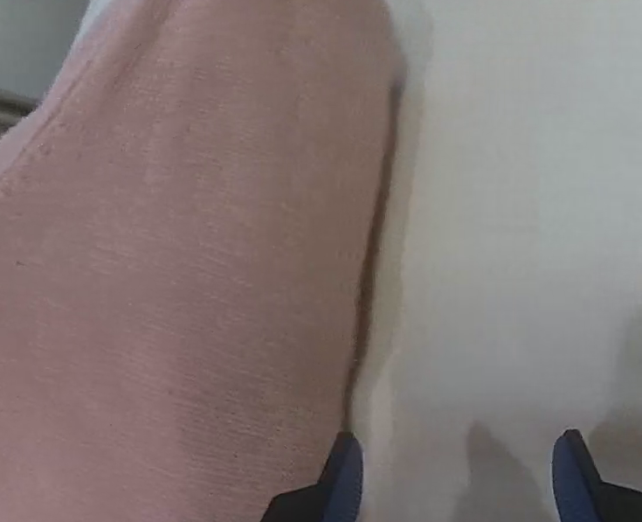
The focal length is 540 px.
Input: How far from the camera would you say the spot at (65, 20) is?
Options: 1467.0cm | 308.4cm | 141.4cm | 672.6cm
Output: 141.4cm
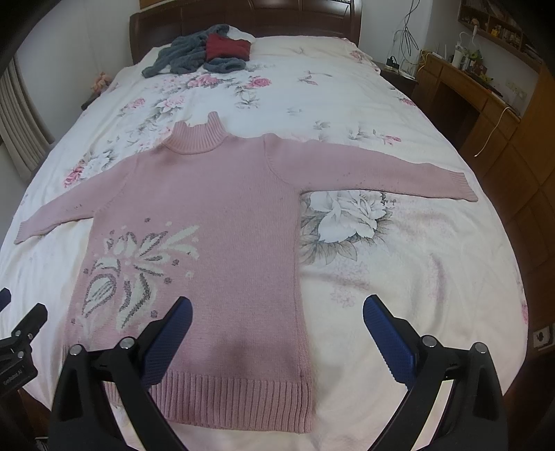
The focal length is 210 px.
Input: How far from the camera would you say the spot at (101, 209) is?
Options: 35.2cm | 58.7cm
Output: 35.2cm
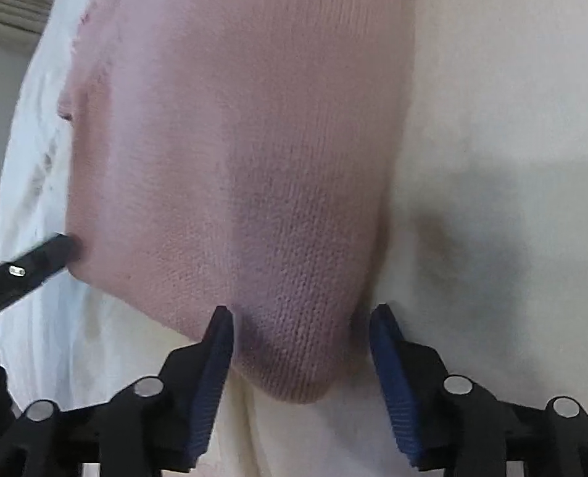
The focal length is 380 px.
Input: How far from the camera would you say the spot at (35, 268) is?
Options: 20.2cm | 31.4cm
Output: 20.2cm
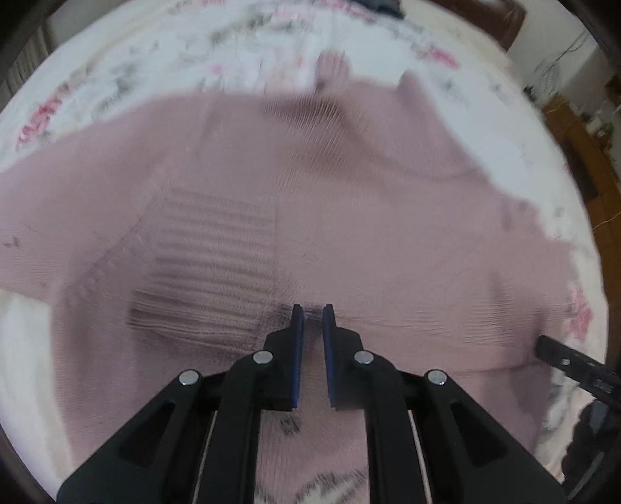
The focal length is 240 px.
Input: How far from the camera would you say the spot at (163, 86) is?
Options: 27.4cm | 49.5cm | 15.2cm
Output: 15.2cm
